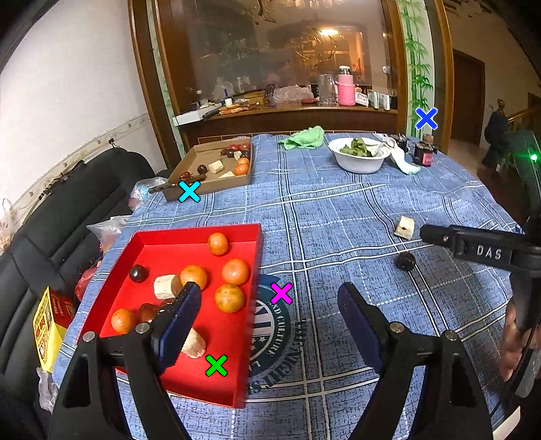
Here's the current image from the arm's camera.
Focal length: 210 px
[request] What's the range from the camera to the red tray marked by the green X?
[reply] About 0.177m from the camera.
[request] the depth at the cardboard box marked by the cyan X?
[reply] About 0.429m from the camera.
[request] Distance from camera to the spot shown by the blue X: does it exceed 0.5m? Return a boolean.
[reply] true
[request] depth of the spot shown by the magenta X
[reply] The spot shown by the magenta X sits about 0.241m away.
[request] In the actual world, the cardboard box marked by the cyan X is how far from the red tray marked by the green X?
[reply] The distance is about 0.357m.
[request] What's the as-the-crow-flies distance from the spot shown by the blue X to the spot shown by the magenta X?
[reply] That's roughly 1.138m.
